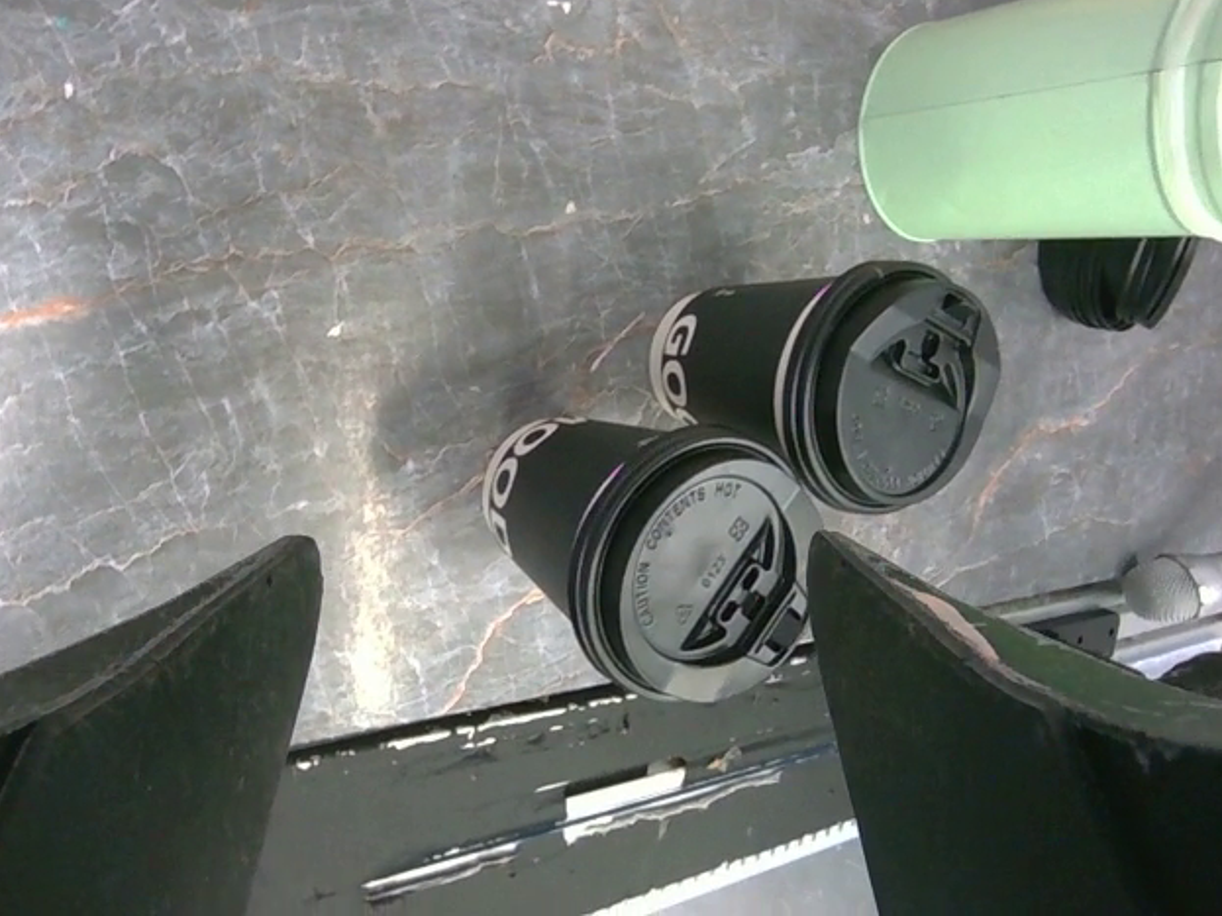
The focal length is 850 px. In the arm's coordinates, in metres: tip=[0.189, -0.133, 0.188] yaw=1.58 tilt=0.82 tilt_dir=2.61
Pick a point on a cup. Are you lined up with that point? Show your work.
Cup: pixel (652, 522)
Where the gripper would land if it went straight down: (318, 410)
Error right in the picture: about 0.067 m
Error up in the picture: about -0.023 m
Picture right, in the arm's axes = (cos(yaw), sin(yaw)) = (cos(1.58), sin(1.58)) = (-0.009, 1.000)
Picture up, in the arm's axes = (-sin(yaw), cos(yaw)) = (-1.000, -0.009)
Move = error right * picture right + error up * picture up = 0.067 * (-0.009, 1.000) + (-0.023) * (-1.000, -0.009) = (0.022, 0.067) m
Goal = tip + move = (0.189, -0.133) + (0.022, 0.067) = (0.211, -0.066) m
Distance to move = sqrt(0.022^2 + 0.067^2) = 0.071 m
Lined up (within 0.02 m)? 0.071 >= 0.02, so no
